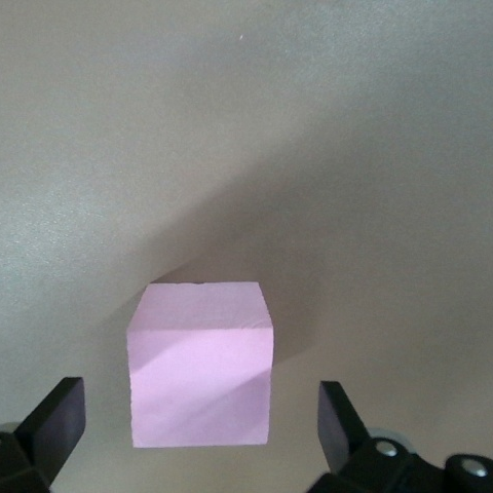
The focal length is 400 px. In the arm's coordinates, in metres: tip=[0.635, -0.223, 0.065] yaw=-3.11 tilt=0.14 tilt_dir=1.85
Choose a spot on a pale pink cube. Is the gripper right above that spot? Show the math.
Pale pink cube: pixel (199, 362)
Spot straight below the gripper: (202, 386)
Error right in the image ~ -0.001 m
Error up in the image ~ 0.012 m
Image right, in the arm's axes = (cos(yaw), sin(yaw)) = (cos(-3.11), sin(-3.11)) = (-1.000, -0.032)
Image up, in the arm's axes = (-sin(yaw), cos(yaw)) = (0.032, -1.000)
Move = error right * image right + error up * image up = -0.001 * (-1.000, -0.032) + 0.012 * (0.032, -1.000) = (0.001, -0.012) m
Target = tip + move = (0.635, -0.223) + (0.001, -0.012) = (0.636, -0.235) m
Length of the move = sqrt(0.001**2 + (-0.012)**2) = 0.012 m
Lined up (within 0.02 m)? 0.012 < 0.02, so yes
